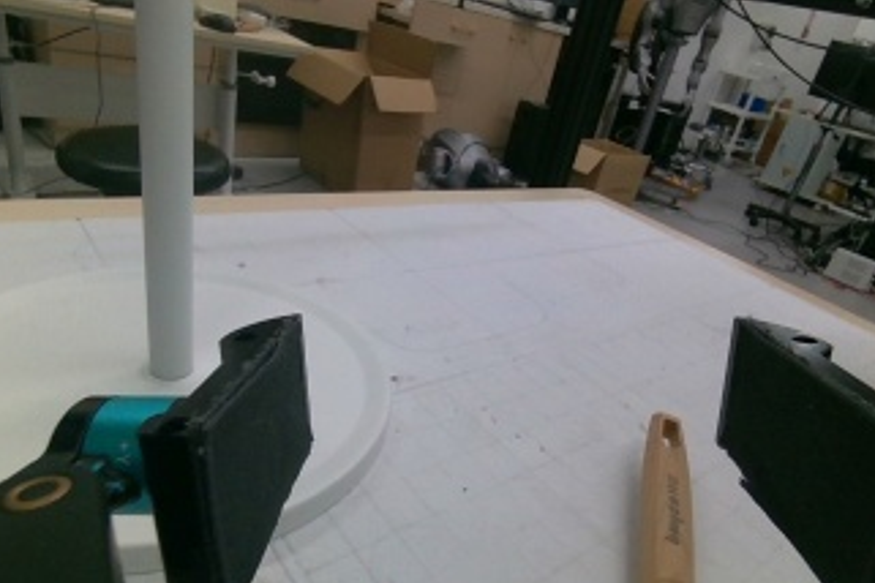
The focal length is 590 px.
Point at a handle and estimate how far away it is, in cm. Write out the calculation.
Location: (669, 524)
Edge pixels: (636, 531), (693, 531)
Span in the image = 693 - 636 = 57 px
Actual span: about 2.3 cm
Distance = focal length * actual span / span in the image = 590 * 2.3 / 57 = 23.8 cm
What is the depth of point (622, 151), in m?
2.82
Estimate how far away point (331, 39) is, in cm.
266.9
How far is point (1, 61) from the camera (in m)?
1.55
